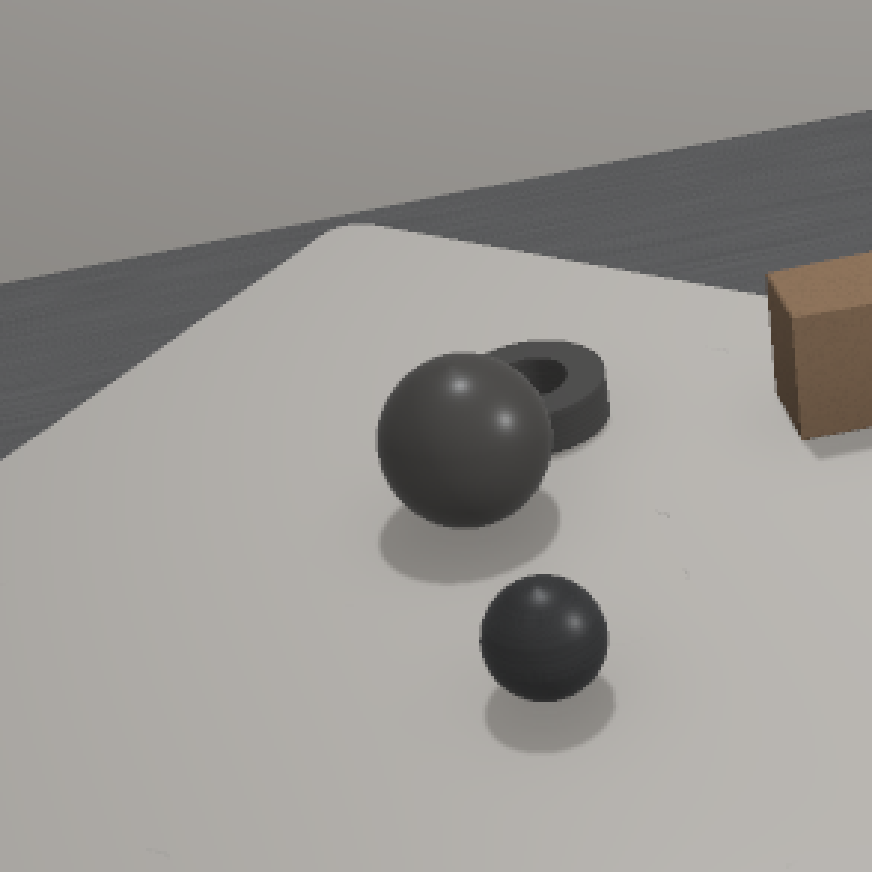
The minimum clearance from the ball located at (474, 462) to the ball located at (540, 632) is 6 centimetres.
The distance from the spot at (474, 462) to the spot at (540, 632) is 10 centimetres.
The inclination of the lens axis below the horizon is 30 deg.
